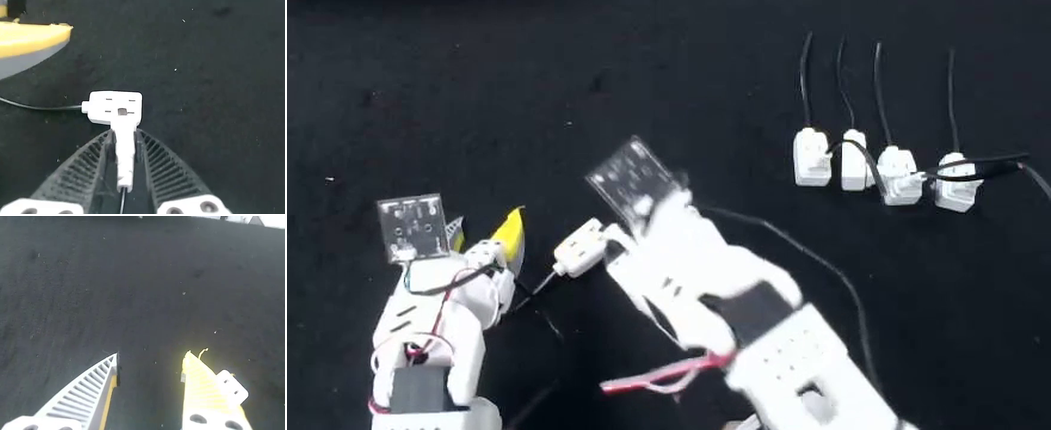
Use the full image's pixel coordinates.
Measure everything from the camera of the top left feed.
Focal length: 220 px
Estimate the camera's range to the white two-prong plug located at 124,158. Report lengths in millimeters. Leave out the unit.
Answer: 123
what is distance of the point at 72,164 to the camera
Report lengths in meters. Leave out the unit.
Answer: 0.095
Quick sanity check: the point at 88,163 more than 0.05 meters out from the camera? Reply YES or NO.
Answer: YES
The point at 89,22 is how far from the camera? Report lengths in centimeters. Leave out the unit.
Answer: 24.3
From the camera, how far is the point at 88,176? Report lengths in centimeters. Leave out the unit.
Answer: 9.0
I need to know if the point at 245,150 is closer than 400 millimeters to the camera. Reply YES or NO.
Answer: YES
